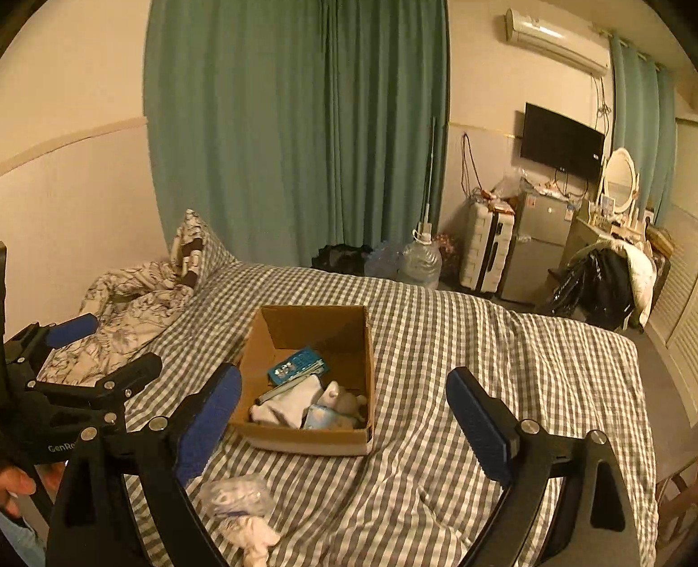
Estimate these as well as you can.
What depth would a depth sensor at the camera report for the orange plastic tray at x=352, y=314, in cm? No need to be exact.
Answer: No orange plastic tray visible
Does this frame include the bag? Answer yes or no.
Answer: Yes
